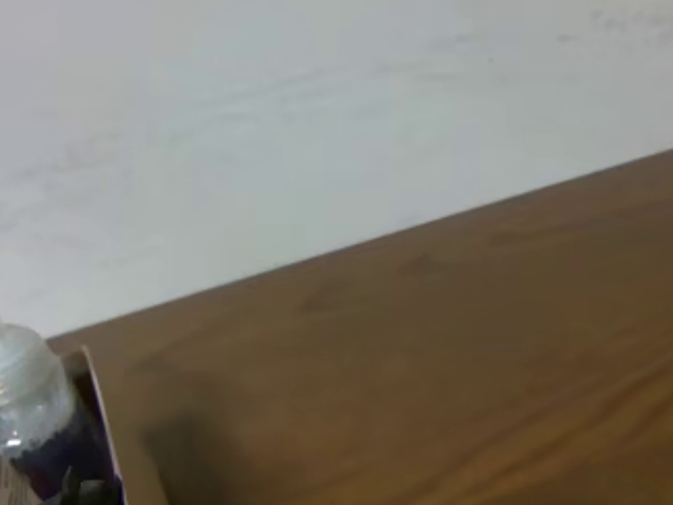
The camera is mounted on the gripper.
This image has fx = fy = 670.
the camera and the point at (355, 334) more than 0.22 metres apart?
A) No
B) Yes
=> B) Yes
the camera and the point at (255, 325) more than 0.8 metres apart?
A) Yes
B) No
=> B) No
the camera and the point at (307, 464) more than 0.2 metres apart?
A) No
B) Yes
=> B) Yes
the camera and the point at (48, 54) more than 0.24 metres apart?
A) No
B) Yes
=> B) Yes
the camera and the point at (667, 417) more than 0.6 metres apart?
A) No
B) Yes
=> A) No
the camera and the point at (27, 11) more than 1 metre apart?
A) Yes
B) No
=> B) No
